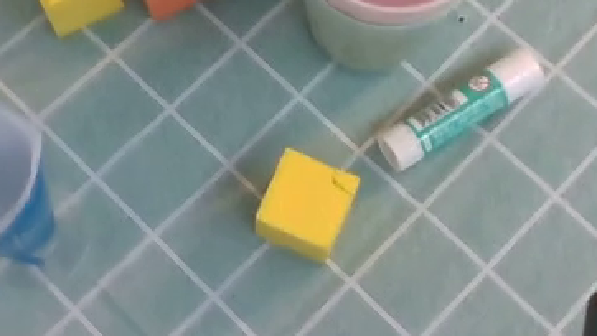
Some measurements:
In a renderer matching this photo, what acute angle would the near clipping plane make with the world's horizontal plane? about 15°
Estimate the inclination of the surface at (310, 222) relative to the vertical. about 90°
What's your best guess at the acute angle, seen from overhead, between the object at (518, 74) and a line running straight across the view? about 33°
